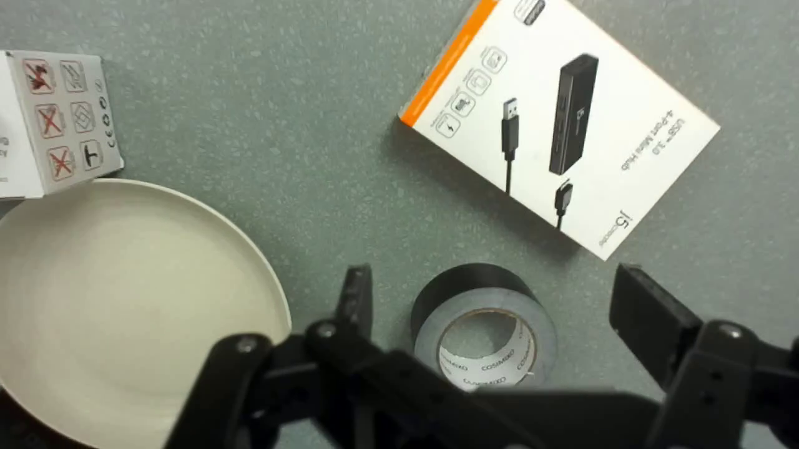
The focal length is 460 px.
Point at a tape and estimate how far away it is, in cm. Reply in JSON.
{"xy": [473, 280], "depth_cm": 36.7}
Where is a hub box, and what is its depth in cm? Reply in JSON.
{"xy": [612, 111], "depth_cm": 32.3}
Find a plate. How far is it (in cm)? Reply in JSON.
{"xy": [137, 292], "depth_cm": 39.4}
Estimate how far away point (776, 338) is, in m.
0.440
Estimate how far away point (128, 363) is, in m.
0.414
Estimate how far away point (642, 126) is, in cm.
32.7
